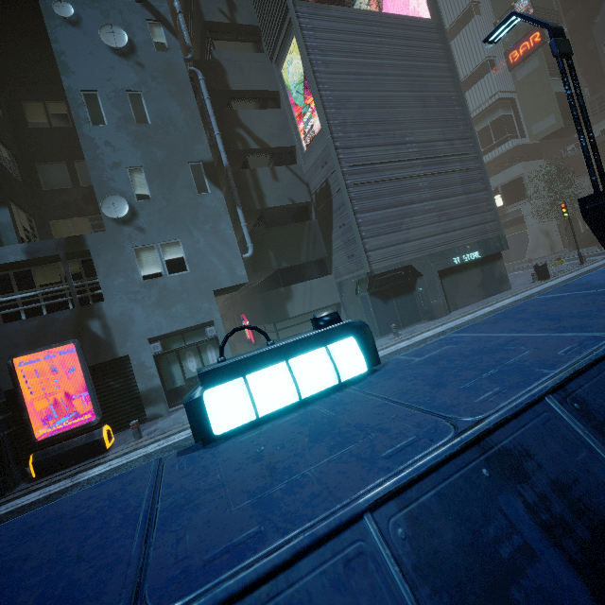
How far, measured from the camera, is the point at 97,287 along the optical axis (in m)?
11.5

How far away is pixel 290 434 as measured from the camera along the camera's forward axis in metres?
1.57

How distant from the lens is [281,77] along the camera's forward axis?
612 inches

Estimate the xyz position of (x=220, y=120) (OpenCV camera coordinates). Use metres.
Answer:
(-3.91, -8.71, 14.48)

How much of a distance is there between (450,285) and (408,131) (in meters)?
7.85

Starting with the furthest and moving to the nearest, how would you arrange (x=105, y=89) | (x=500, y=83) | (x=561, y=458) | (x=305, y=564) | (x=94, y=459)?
(x=500, y=83) > (x=105, y=89) > (x=94, y=459) > (x=561, y=458) > (x=305, y=564)

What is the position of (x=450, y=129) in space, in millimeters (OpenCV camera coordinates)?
(7798, -9144, 15945)

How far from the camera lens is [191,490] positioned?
130 centimetres

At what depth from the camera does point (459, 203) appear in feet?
51.3

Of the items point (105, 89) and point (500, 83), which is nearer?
point (105, 89)

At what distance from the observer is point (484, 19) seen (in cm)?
3206

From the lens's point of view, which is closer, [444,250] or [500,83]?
[444,250]

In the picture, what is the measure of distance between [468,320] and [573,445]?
12475 mm

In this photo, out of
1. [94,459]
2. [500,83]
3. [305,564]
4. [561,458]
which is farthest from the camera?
[500,83]

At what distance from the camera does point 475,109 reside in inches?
1342

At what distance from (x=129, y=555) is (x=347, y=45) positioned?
721 inches

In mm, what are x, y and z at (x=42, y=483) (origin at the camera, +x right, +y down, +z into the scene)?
(-6699, 4657, 7781)

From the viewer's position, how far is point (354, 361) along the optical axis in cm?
206

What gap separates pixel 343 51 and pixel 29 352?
1687 cm

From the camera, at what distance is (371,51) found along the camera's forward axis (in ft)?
47.4

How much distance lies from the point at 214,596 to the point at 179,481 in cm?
74

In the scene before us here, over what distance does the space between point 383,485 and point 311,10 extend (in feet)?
60.3

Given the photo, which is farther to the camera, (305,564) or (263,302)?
(263,302)
